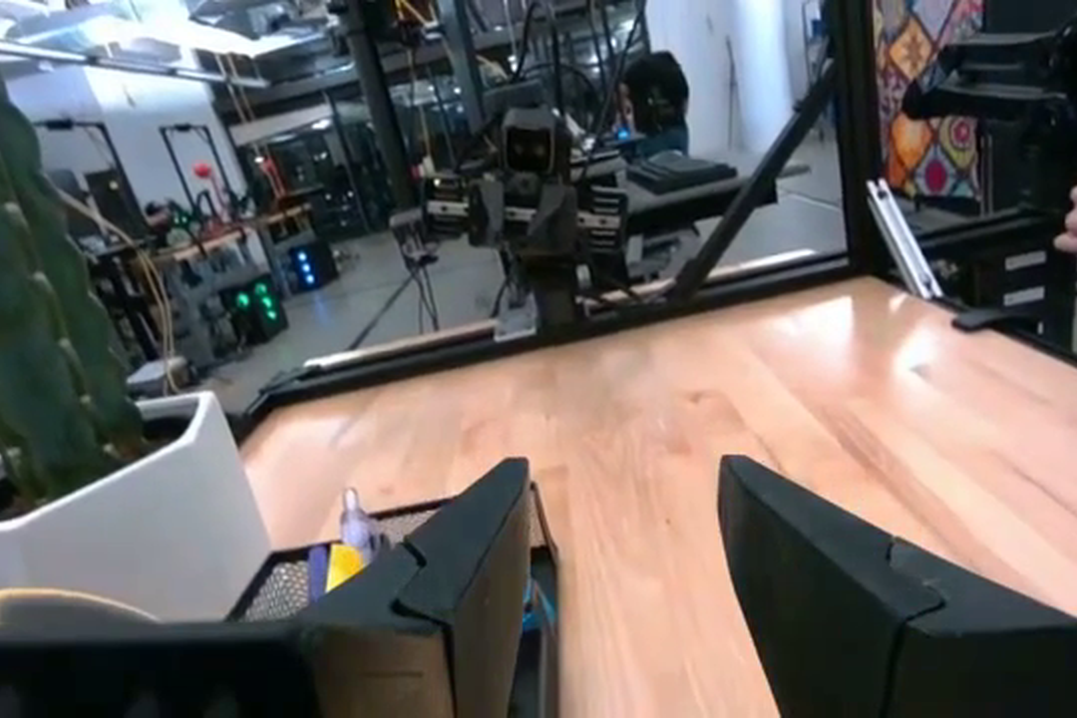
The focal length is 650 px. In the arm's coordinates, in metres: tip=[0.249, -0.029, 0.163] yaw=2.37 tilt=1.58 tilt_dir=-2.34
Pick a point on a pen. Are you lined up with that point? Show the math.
Pen: pixel (346, 539)
Where the gripper would land if lowered straight down: below the image
Offset right in the image ≈ -0.114 m
Offset up in the image ≈ 0.122 m
Image right, in the arm's axes = (cos(yaw), sin(yaw)) = (cos(2.37), sin(2.37)) = (-0.717, 0.697)
Image up, in the arm's axes = (-sin(yaw), cos(yaw)) = (-0.697, -0.717)
Move = offset right * image right + offset up * image up = -0.114 * (-0.717, 0.697) + 0.122 * (-0.697, -0.717) = (-0.003, -0.167) m
New position = tip + move = (0.249, -0.029) + (-0.003, -0.167) = (0.246, -0.196) m
Distance to move = sqrt((-0.003)^2 + (-0.167)^2) = 0.167 m
Lined up (within 0.02 m)? 0.167 >= 0.02, so no
